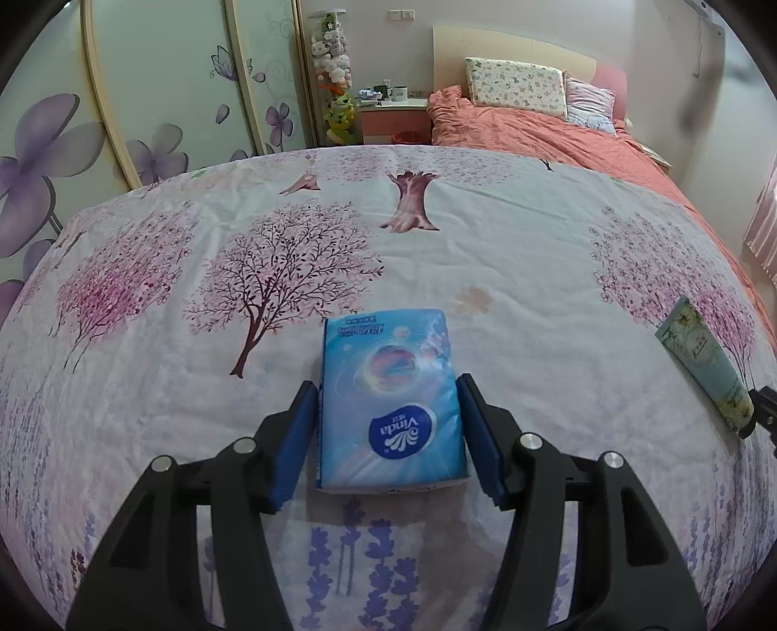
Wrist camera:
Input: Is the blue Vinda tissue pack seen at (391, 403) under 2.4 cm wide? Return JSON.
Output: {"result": false}
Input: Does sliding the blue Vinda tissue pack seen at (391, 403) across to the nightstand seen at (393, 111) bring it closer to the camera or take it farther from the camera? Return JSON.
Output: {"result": "farther"}
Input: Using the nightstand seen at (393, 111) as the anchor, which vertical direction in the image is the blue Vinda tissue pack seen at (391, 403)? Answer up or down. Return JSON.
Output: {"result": "down"}
